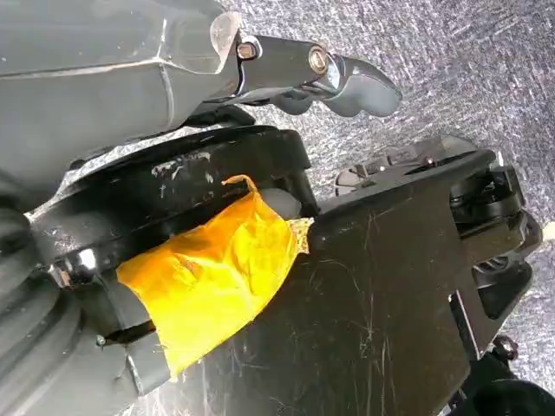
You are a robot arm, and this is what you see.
Input: depth of the spot at 251,387
Output: 9.7 cm.
Input: How far does the spot at 416,265 lie from the point of view of this shot?
Output: 12.8 cm.
Input: farther from camera: the spot at 283,383 than the spot at 516,79?
Output: Nope.
